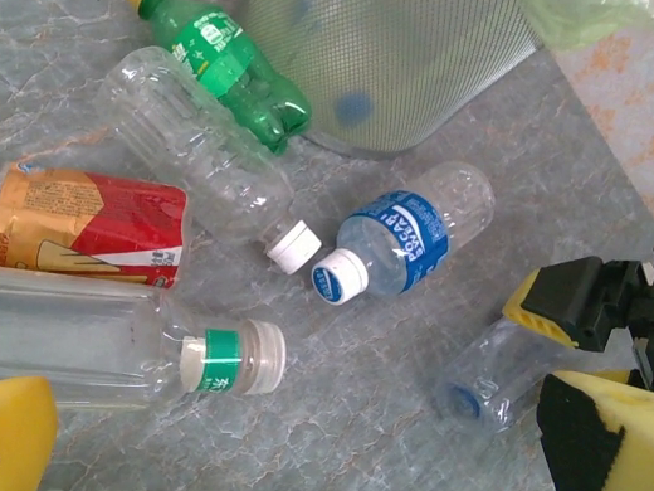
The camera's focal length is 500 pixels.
Question: If the image is revealed gradually from the bottom up, which of the blue-labelled bottle at [395, 239] or the green bottle at [196, 32] appears last?
Answer: the green bottle

Question: If you reflected this image in a mirror held along its side edge, would the reflection show the green bottle at [196, 32] to the left or right of the blue-labelled bottle at [395, 239]?
Answer: right

Question: To avoid crossing, the arm entering from the image's left edge should take which object, the blue-labelled bottle at [395, 239] or the green bottle at [196, 32]?
Answer: the green bottle

